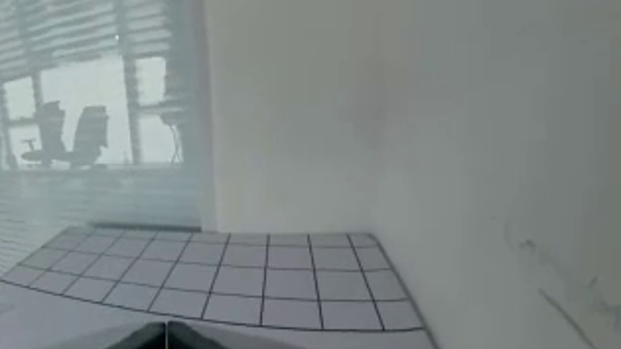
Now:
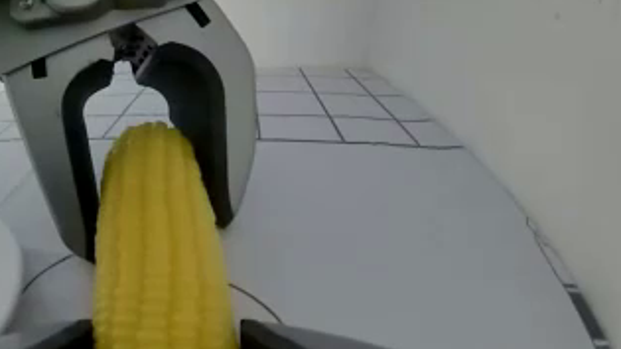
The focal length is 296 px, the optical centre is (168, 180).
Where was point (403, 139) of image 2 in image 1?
[372, 323]
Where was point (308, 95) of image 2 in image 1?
[308, 274]
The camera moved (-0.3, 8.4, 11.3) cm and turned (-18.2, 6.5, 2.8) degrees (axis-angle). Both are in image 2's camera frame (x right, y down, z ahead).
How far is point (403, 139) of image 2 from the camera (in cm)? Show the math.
Match in image 1: (372, 323)
Lens distortion: too large to triangulate
Estimated depth: about 20.7 cm
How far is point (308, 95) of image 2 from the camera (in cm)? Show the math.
Match in image 1: (308, 274)
Lens distortion: too large to triangulate
Estimated depth: about 29.4 cm
